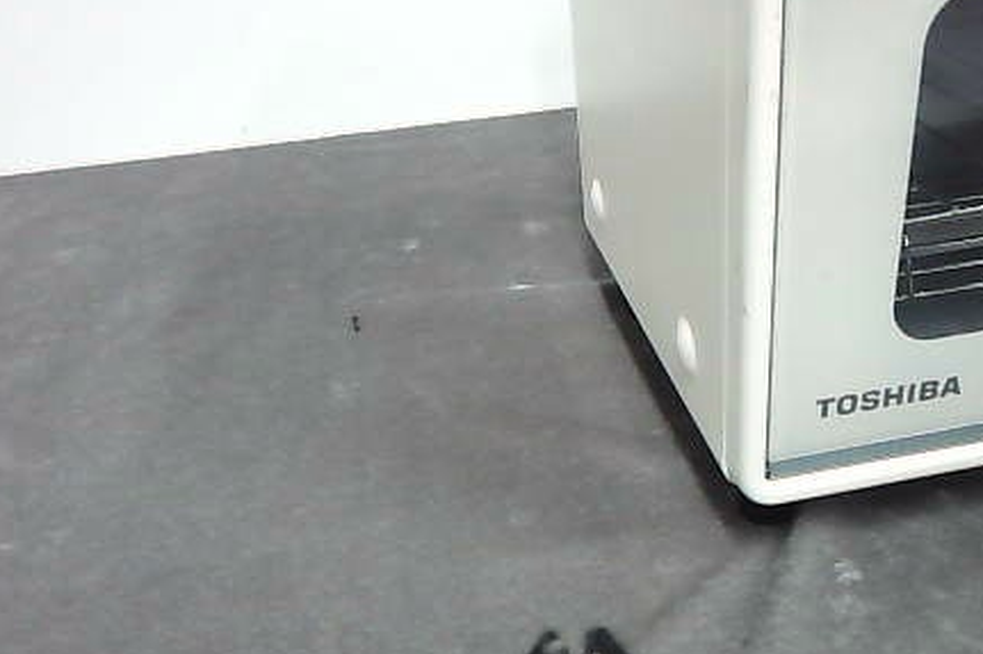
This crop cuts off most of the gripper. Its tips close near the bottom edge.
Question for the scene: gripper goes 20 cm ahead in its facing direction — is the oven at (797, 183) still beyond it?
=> no
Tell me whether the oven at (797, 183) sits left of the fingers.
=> no
